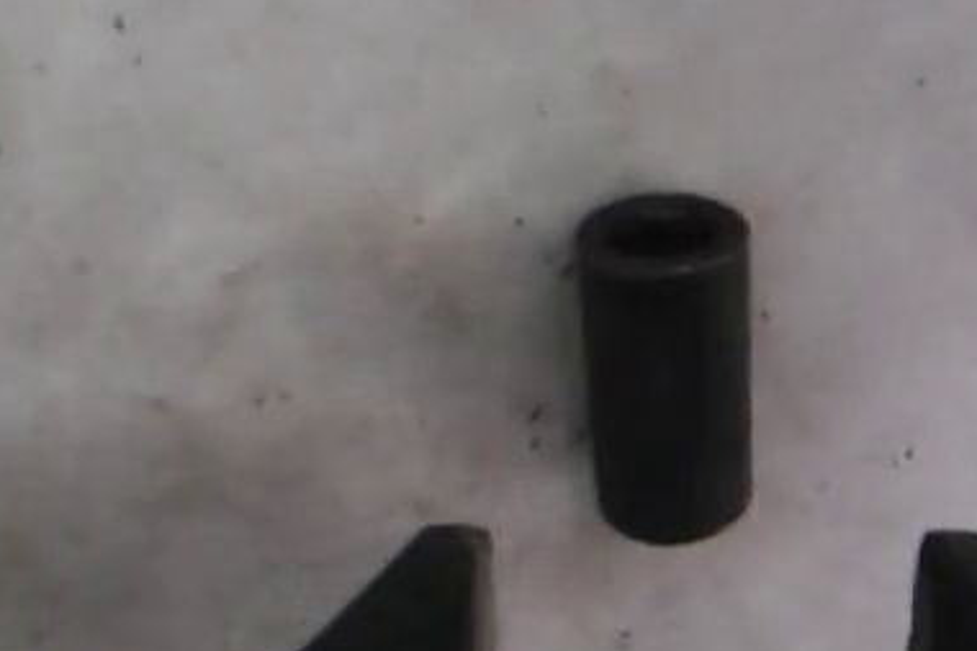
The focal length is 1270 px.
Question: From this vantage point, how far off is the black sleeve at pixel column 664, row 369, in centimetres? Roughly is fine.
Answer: ~13 cm

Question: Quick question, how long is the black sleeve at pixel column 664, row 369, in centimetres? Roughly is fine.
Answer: ~4 cm

